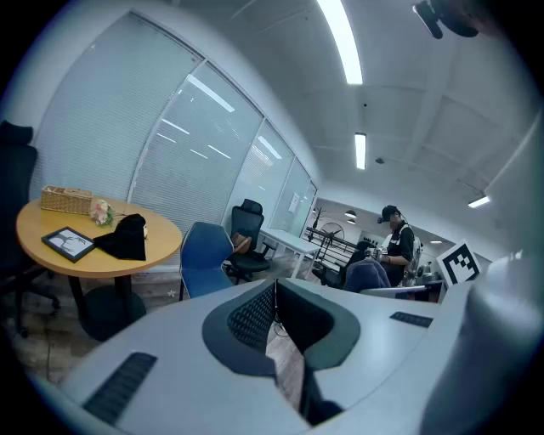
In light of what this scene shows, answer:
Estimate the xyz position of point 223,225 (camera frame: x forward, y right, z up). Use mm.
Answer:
(1645, -653, -131)

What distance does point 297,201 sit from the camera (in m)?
3.140

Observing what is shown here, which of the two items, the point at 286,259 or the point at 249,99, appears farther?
the point at 286,259

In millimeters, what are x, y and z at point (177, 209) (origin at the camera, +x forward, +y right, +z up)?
(1124, -969, 64)

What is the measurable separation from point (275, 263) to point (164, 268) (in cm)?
209.8

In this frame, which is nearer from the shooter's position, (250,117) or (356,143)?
(250,117)

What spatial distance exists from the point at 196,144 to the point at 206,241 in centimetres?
95.4

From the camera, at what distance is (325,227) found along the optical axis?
372.5 cm

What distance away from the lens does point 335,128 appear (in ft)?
7.613

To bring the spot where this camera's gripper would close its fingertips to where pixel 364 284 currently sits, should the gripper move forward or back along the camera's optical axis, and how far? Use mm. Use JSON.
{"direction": "forward", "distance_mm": 48}

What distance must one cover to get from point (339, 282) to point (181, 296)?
1.853 m

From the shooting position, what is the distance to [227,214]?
5.380 feet

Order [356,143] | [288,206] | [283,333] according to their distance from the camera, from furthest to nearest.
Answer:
[288,206] → [356,143] → [283,333]

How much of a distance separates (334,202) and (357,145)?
2.094 m

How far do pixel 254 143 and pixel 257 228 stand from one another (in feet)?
3.940

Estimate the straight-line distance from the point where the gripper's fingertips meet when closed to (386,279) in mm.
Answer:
182

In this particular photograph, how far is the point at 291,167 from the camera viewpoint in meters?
2.457

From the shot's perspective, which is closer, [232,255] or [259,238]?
[232,255]

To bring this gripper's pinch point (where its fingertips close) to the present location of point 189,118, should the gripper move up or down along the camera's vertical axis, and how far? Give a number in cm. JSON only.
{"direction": "up", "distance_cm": 98.1}

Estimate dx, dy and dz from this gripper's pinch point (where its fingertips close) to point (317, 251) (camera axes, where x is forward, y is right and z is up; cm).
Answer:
(214.9, 81.7, -60.3)

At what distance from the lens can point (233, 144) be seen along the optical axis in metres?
1.381

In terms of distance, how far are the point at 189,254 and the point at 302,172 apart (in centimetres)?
276.7

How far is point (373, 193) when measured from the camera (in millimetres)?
3180

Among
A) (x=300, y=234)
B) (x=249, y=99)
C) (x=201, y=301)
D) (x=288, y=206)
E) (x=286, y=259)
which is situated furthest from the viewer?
(x=300, y=234)

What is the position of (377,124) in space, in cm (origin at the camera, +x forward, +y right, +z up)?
(167.6, 194.9, 170.2)

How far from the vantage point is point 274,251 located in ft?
9.421

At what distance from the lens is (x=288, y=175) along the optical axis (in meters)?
2.476
